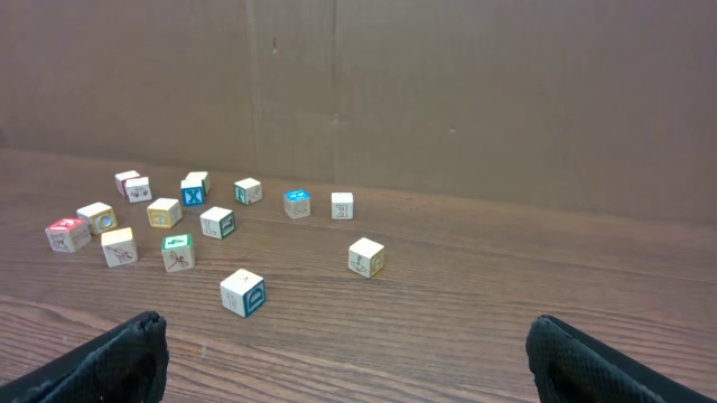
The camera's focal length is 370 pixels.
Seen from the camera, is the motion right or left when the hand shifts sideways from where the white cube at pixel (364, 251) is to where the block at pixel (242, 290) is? left
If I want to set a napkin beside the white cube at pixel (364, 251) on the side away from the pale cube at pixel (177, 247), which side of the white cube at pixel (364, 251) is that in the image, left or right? right
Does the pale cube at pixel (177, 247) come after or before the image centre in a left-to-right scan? before
